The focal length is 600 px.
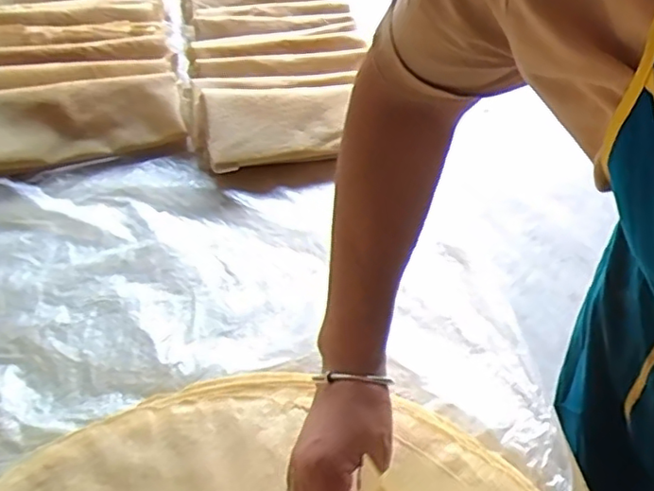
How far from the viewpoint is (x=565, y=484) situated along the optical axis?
48.8 cm

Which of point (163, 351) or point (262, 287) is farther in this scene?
point (262, 287)

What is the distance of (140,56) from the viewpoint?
91.2 cm

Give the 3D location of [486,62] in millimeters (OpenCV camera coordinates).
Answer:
(92, -105, 338)

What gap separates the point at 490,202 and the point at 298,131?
3.813ft

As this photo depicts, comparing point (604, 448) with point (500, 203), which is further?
point (500, 203)

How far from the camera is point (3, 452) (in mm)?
540

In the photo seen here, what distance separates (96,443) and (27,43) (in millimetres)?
640

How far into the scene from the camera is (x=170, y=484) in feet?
1.64

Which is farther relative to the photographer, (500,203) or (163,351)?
(500,203)

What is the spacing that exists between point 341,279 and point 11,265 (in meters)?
0.43

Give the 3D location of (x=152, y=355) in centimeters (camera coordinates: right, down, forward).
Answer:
(-16.7, 10.6, 60.5)

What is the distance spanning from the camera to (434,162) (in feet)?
1.44

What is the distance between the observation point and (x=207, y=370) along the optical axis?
1.921 feet

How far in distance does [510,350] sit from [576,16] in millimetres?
393

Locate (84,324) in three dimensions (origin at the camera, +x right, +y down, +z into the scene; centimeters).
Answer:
(-24.3, 7.9, 63.7)

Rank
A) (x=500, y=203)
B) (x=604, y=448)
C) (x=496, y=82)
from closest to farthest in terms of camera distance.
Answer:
(x=496, y=82) → (x=604, y=448) → (x=500, y=203)

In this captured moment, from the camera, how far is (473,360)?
0.58 metres

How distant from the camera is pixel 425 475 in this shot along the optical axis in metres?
0.49

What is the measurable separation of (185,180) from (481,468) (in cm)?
49.5

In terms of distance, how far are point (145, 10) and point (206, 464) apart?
0.80 meters

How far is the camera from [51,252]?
0.71 meters

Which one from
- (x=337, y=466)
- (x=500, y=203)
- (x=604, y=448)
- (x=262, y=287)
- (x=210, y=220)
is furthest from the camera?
(x=500, y=203)
